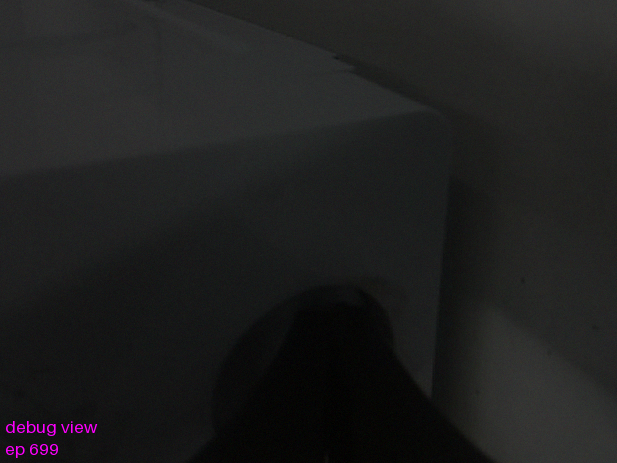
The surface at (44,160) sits 0.09 m from the camera.
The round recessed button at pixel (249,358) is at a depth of 0.11 m.
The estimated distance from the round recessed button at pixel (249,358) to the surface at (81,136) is 0.04 m.
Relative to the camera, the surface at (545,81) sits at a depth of 0.11 m.
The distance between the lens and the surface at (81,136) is 0.09 m.
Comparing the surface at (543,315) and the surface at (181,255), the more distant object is the surface at (543,315).
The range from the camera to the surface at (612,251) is 0.11 m.
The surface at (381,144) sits 0.11 m from the camera.
